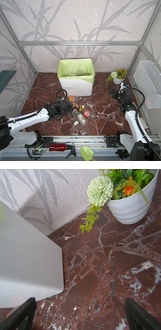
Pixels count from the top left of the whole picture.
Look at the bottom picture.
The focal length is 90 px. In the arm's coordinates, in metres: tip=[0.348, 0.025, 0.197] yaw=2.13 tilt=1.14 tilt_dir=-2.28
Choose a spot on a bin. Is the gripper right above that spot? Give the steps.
Bin: pixel (16, 259)
Going straight down, the gripper lands at: (118, 308)
Error right in the image ≈ -0.178 m
Error up in the image ≈ 0.098 m
Image right, in the arm's axes = (cos(yaw), sin(yaw)) = (cos(2.13), sin(2.13)) = (-0.531, 0.848)
Image up, in the arm's axes = (-sin(yaw), cos(yaw)) = (-0.848, -0.531)
Move = error right × image right + error up × image up = -0.178 × (-0.531, 0.848) + 0.098 × (-0.848, -0.531) = (0.011, -0.203) m
New position = tip + move = (0.348, 0.025) + (0.011, -0.203) = (0.359, -0.178) m
Distance to move = √(0.011² + (-0.203)²) = 0.203 m
Lined up (within 0.02 m)? 0.203 ≥ 0.02, so no
